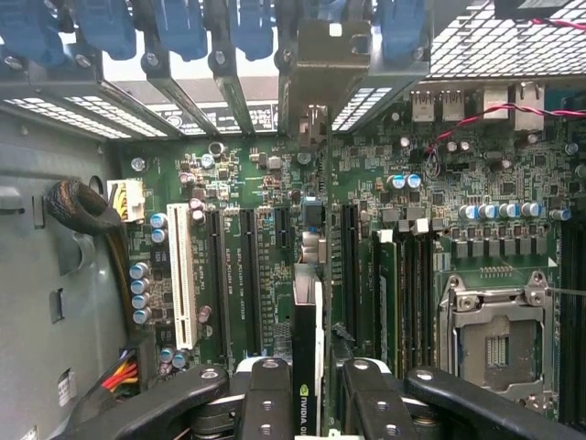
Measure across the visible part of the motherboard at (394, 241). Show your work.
True span ≈ 26.7 cm
Edges: (144, 216), (561, 258)
Span in the image = √((561 − 144)² + (258 − 216)²) = 419 px
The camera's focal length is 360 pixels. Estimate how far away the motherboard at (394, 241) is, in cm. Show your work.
Depth = focal length × true span / span in the image = 360 × 26.7 / 419 = 22.9 cm
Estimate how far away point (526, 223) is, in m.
0.229
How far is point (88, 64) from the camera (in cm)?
10.7
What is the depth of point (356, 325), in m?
0.224
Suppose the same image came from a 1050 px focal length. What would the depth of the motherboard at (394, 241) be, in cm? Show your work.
Depth = focal length × true span / span in the image = 1050 × 26.7 / 419 = 66.9 cm
